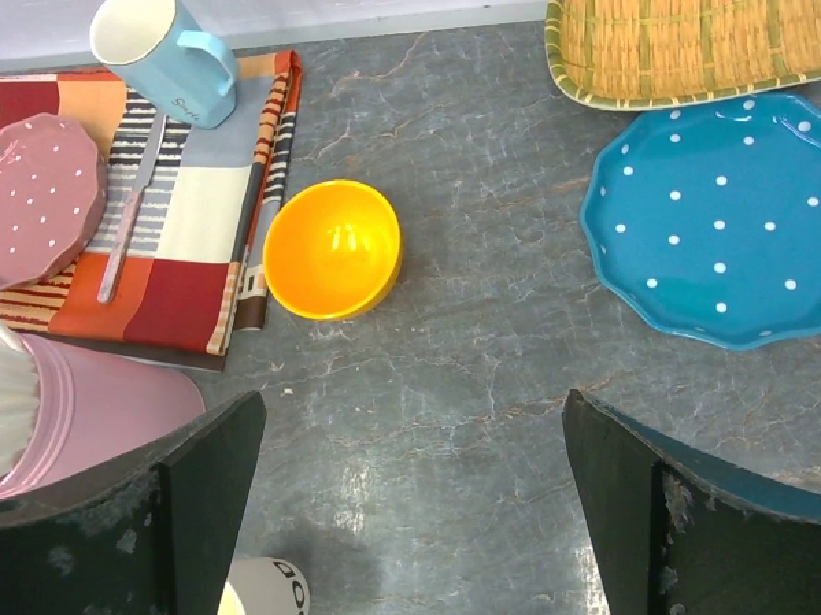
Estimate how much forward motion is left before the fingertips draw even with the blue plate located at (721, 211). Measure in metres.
0.235 m
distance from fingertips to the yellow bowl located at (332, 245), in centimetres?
31.3 cm
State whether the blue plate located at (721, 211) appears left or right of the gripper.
Right
